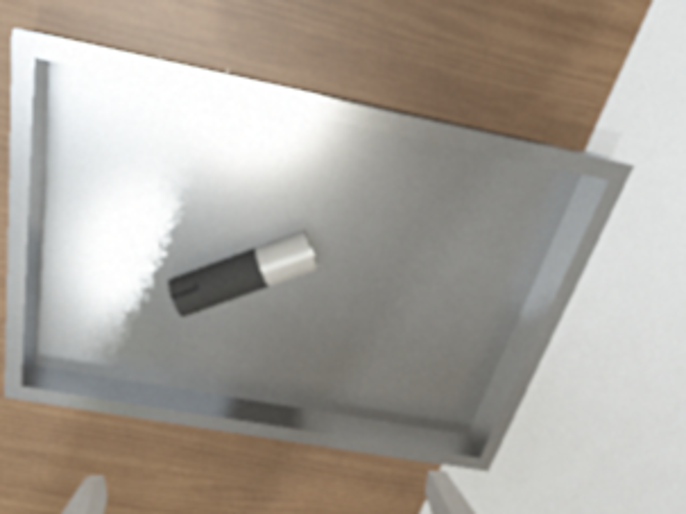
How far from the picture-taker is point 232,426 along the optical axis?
209 mm

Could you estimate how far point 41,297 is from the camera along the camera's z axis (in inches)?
7.68

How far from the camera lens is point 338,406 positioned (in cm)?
23.0

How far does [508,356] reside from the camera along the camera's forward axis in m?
0.228

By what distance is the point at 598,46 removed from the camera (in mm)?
201

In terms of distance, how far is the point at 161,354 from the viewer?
0.690ft

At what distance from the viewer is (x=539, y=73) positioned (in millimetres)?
201

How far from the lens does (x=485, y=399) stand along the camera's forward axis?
0.237m

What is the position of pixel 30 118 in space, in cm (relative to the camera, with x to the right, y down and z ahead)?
(-9.1, -4.0, 16.2)

